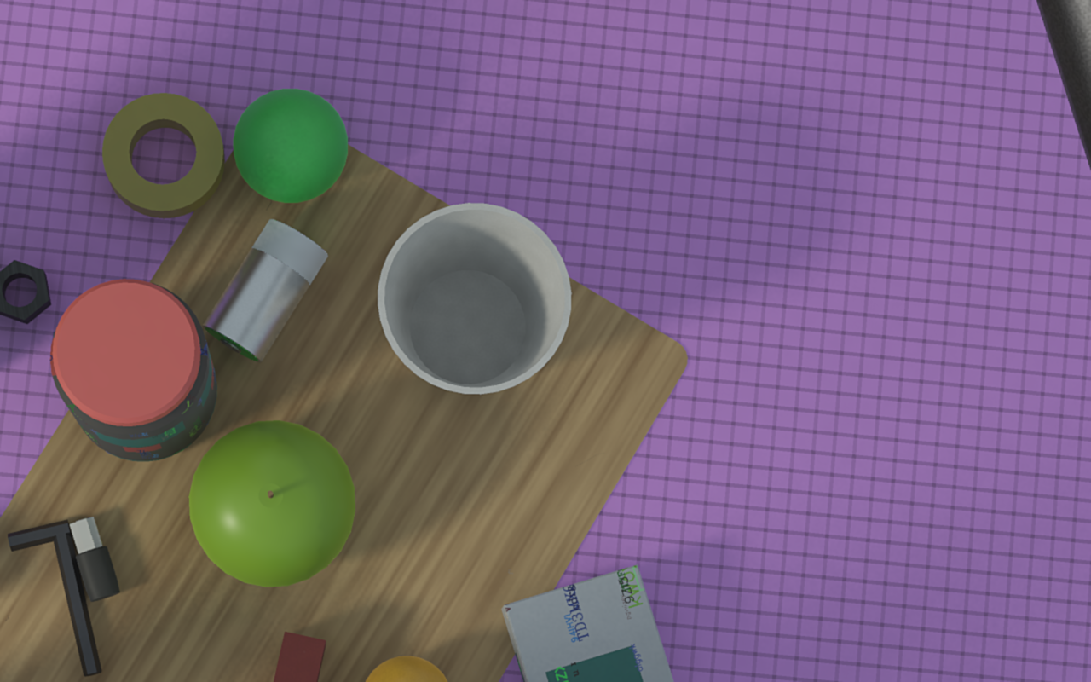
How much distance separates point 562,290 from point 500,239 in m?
0.05

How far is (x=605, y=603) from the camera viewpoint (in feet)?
4.82

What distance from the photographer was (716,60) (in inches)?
60.81

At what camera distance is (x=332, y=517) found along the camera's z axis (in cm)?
143.8

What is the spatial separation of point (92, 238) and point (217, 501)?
0.16 m

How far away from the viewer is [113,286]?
4.513ft

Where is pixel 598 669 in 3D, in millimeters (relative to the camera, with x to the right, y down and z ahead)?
(25, 154, 1465)

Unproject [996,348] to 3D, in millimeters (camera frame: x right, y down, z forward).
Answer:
(221, 4, 1531)

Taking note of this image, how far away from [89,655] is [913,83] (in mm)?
488

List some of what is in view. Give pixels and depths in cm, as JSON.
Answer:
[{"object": "hex key", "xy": [70, 585], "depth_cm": 147.7}, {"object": "battery", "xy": [265, 291], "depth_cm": 147.9}]

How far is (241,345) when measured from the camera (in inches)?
58.09

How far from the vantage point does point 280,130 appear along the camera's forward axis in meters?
1.47

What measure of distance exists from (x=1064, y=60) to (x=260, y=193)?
0.71 meters

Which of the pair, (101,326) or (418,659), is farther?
(418,659)

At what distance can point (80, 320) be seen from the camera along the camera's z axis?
1372 mm

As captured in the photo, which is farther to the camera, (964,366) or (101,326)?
(964,366)

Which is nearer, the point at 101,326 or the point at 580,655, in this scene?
the point at 101,326

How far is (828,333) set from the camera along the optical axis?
1.53 m
